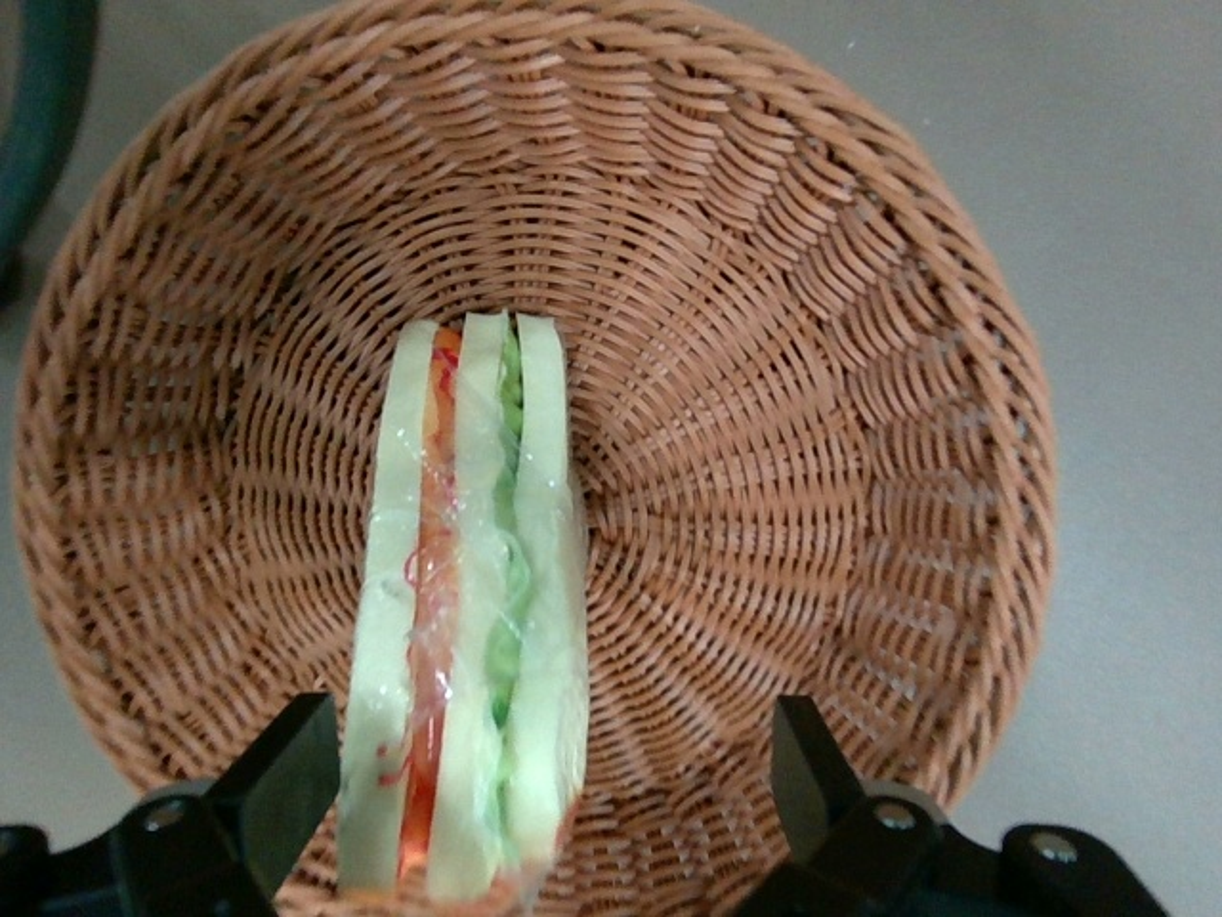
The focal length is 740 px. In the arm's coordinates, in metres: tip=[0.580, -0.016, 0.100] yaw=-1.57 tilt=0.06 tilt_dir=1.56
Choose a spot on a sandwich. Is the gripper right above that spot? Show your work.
Sandwich: at (466, 629)
Where the gripper would land: (561, 705)
Gap right in the picture ≈ -0.021 m
Gap up in the picture ≈ 0.017 m
Picture right, in the arm's axes = (cos(yaw), sin(yaw)) = (cos(-1.57), sin(-1.57)) = (0.001, -1.000)
Picture up, in the arm's axes = (-sin(yaw), cos(yaw)) = (1.000, 0.001)
Move = gap right · picture right + gap up · picture up = -0.021 · (0.001, -1.000) + 0.017 · (1.000, 0.001) = (0.017, 0.021) m
Target = tip + move = (0.580, -0.016) + (0.017, 0.021) = (0.597, 0.005) m
Length of the move = √(0.017² + 0.021²) = 0.027 m
Lined up (within 0.02 m)? 0.027 ≥ 0.02, so no
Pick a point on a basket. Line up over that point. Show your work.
Basket: at (821, 384)
Where the gripper would land: (561, 705)
Gap right in the picture ≈ 0.073 m
Gap up in the picture ≈ 0.065 m
Picture right, in the arm's axes = (cos(yaw), sin(yaw)) = (cos(-1.57), sin(-1.57)) = (0.001, -1.000)
Picture up, in the arm's axes = (-sin(yaw), cos(yaw)) = (1.000, 0.001)
Move = gap right · picture right + gap up · picture up = 0.073 · (0.001, -1.000) + 0.065 · (1.000, 0.001) = (0.065, -0.073) m
Target = tip + move = (0.580, -0.016) + (0.065, -0.073) = (0.645, -0.089) m
Length of the move = √(0.065² + (-0.073)²) = 0.098 m
Lined up to begin with (within 0.02 m)? 0.098 ≥ 0.02, so no
